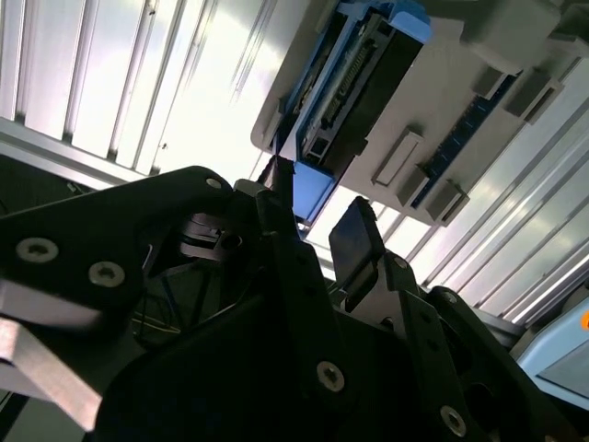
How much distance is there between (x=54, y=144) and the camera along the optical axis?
32.5 cm

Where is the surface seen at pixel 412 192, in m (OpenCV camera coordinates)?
(0.107, -0.023, 0.327)

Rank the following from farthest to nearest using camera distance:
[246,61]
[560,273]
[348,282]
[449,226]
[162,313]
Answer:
[162,313]
[560,273]
[449,226]
[246,61]
[348,282]

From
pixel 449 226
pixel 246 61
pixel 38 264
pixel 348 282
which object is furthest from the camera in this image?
pixel 449 226

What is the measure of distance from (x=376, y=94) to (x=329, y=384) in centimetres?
12.7

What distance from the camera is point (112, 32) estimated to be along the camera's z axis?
28.2 cm

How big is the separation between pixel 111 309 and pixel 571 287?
1.688ft

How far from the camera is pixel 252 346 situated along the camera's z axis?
0.245 feet

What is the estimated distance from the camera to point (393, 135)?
1.047ft

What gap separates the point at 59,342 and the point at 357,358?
0.060 meters

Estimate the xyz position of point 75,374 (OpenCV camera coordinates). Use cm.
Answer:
(-3.7, 2.7, 6.1)

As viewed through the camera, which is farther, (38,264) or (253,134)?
(253,134)

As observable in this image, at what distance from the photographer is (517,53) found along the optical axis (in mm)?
158

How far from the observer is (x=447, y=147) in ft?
1.033

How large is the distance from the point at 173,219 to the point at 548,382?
0.556 meters

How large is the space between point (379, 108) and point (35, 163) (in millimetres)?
327

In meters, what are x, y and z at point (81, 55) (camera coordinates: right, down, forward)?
(-0.170, -0.131, 0.290)

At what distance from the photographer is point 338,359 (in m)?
0.070

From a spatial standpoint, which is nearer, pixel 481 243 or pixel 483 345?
pixel 483 345

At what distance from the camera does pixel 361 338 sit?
8.8 centimetres

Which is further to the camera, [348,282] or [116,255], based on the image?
[348,282]

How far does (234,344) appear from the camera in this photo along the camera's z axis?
2.89 inches

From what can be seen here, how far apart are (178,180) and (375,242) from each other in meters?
0.071
